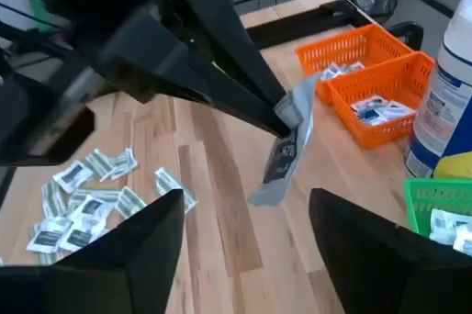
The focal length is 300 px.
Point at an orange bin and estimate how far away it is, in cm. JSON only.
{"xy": [367, 44], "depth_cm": 53.7}
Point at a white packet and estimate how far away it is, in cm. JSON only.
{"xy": [69, 179], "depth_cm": 50.3}
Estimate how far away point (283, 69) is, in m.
0.584
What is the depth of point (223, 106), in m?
0.127
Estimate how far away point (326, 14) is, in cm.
65.9
